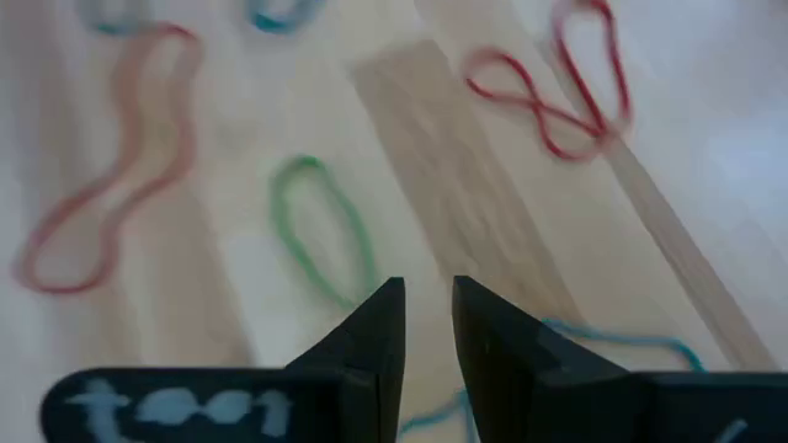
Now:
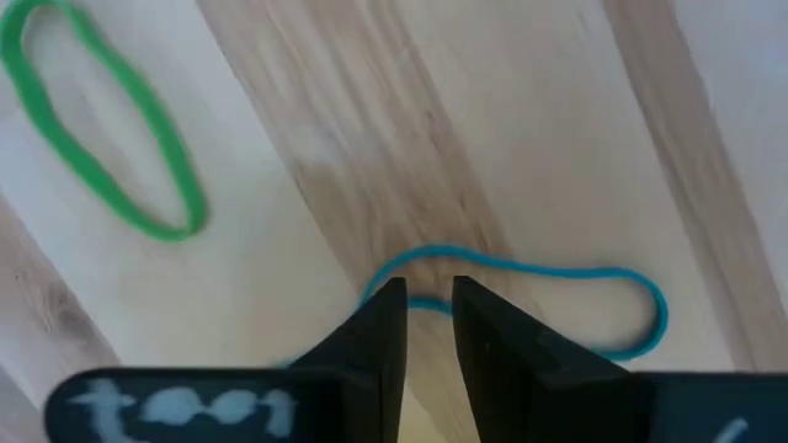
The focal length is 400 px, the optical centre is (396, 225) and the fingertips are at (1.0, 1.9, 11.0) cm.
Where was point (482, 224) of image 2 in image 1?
[565, 305]
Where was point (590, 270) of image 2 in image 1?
[643, 339]
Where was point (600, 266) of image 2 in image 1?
[649, 336]
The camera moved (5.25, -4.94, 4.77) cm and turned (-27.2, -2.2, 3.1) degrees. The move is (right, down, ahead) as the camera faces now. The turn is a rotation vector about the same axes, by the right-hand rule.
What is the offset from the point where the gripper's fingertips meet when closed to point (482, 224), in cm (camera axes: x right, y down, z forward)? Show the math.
In image 1: (565, 305)
Lens distortion: small
Without the rotation = (565, 305) rotated by (27.2, 2.2, -3.1) degrees = (587, 101)
Parallax in y = 101 - 224 = -123 px
Pixels from centre = 101 - 225 = -124 px
Depth = (focal length * move down - pixels from centre * move ahead) / parallax = (400 * (-4.94) - (-124) * 4.77) / (-123) = (-1976 - (-591.48)) / (-123) = -1384.52 / (-123) = 11.3 cm
Right of the camera = (x - centre x) * depth / focal length = (482 - 396) * 11.3 / 400 = 2.4 cm
Down from the camera = (y - centre y) * depth / focal length = (224 - 225) * 11.3 / 400 = 0.0 cm
From the fingertips = (right, down, depth) - fingertips = (2.4, 0.0, 11.3) - (1.0, 1.9, 11.0) = (1.4, -1.9, 0.3) cm
Between the fingers? maybe
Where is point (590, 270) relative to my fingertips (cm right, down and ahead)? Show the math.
In image 1: (643, 339)
Lens distortion: small
Without the rotation = (643, 339) rotated by (27.2, 2.2, -3.1) degrees = (662, 131)
Parallax in y = 131 - 270 = -139 px
Pixels from centre = 131 - 225 = -94 px
Depth = (focal length * move down - pixels from centre * move ahead) / parallax = (400 * (-4.94) - (-94) * 4.77) / (-139) = (-1976 - (-448.38)) / (-139) = -1527.62 / (-139) = 11.0 cm
Right of the camera = (x - centre x) * depth / focal length = (590 - 396) * 11.0 / 400 = 5.3 cm
Down from the camera = (y - centre y) * depth / focal length = (270 - 225) * 11.0 / 400 = 1.2 cm
From the fingertips = (right, down, depth) - fingertips = (5.3, 1.2, 11.0) - (1.0, 1.9, 11.0) = (4.3, -0.7, 0.0) cm
Between the fingers? maybe
